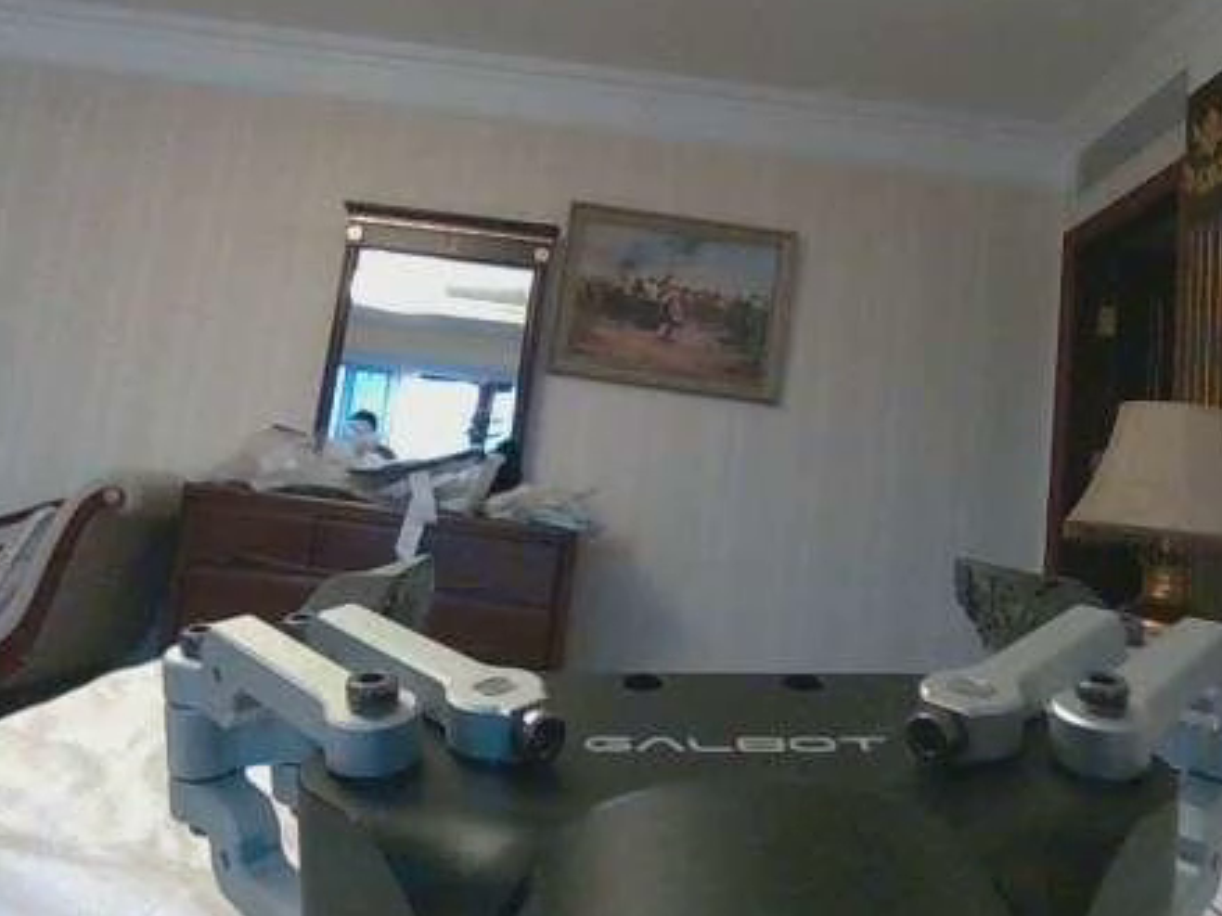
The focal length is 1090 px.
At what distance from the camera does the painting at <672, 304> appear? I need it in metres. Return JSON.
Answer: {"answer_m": 3.832}
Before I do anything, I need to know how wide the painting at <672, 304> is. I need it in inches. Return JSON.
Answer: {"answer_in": 31.1}
